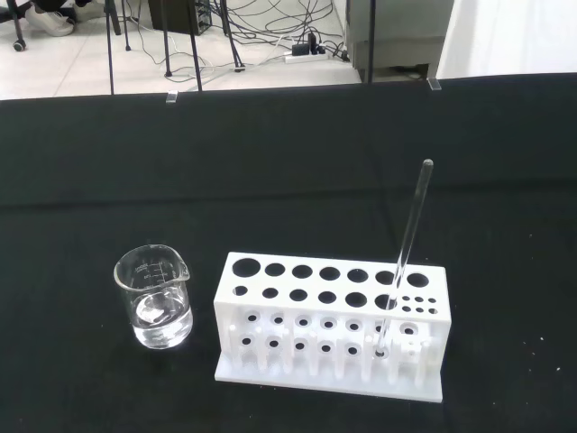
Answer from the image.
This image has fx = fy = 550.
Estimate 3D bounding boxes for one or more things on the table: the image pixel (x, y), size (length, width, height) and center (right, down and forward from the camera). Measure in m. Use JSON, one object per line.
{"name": "glass beaker", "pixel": [151, 279], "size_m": [0.067, 0.067, 0.099], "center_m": [-0.141, 0.089, 0.595]}

